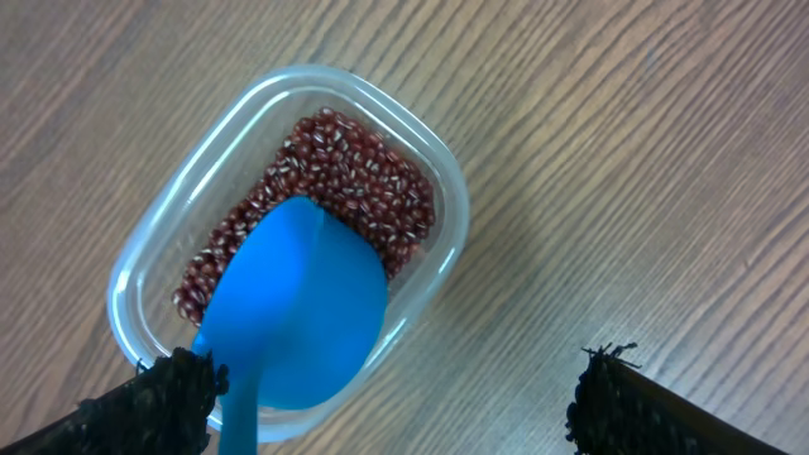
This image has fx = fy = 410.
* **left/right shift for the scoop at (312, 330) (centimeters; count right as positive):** -3.0
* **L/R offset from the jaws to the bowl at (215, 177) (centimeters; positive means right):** -8.3
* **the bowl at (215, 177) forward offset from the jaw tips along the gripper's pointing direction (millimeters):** 102
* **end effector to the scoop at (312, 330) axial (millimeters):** 40
